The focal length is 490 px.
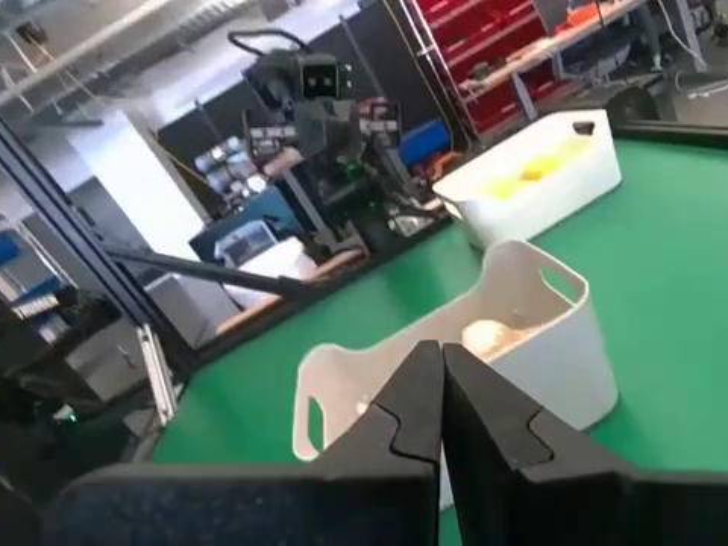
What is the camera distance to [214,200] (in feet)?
9.725

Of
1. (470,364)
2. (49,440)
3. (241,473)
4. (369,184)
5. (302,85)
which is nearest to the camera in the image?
(241,473)

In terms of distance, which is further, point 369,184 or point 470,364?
point 369,184

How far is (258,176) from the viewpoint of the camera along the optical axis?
2.753 m

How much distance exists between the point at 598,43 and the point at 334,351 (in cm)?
378.2

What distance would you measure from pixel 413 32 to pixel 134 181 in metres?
2.212

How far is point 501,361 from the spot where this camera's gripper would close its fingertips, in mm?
160

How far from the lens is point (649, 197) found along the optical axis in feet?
1.587

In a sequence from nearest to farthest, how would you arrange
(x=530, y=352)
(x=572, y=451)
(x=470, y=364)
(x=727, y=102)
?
(x=572, y=451) → (x=470, y=364) → (x=530, y=352) → (x=727, y=102)

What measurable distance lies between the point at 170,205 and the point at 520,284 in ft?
11.612

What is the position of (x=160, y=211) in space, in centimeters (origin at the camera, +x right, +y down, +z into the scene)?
(-143.2, -43.3, 357.3)

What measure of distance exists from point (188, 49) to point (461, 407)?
3.820m

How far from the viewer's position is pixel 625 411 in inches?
11.04

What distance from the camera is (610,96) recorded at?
69.6 centimetres

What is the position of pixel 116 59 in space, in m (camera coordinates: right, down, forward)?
(-1.654, -1.427, 3.403)

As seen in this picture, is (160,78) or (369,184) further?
(160,78)

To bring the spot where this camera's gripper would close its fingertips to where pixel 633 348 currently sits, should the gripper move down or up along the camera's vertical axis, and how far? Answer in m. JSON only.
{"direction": "down", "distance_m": 0.032}

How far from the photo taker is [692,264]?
1.181ft

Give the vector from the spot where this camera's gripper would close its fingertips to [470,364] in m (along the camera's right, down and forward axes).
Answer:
(0.002, -0.002, -0.017)

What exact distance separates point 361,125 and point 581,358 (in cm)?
40.5

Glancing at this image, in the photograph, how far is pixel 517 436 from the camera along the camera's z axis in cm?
6.4

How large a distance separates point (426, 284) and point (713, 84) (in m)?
3.440

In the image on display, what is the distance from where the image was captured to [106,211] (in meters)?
3.650

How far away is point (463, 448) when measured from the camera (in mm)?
83

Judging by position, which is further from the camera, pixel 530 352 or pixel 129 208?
pixel 129 208

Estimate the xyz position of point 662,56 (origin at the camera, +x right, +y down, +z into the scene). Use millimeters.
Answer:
(2157, -1565, 3404)

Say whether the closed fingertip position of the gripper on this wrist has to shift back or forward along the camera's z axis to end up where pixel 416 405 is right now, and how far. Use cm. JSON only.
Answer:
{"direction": "back", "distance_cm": 3.5}
